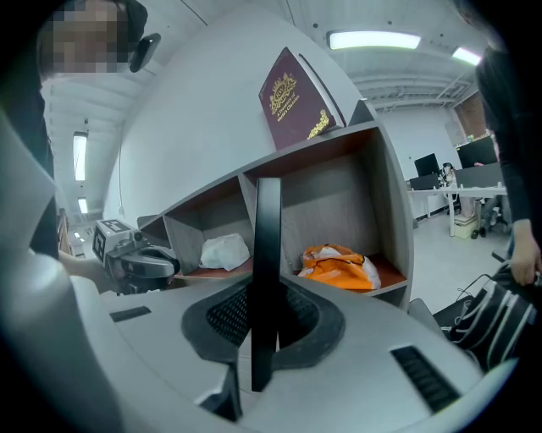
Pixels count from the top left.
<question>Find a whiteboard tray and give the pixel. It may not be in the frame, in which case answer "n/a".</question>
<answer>n/a</answer>
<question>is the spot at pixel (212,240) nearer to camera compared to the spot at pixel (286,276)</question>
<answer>No</answer>
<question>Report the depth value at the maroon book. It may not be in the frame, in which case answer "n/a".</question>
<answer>That's 18.7 cm.</answer>
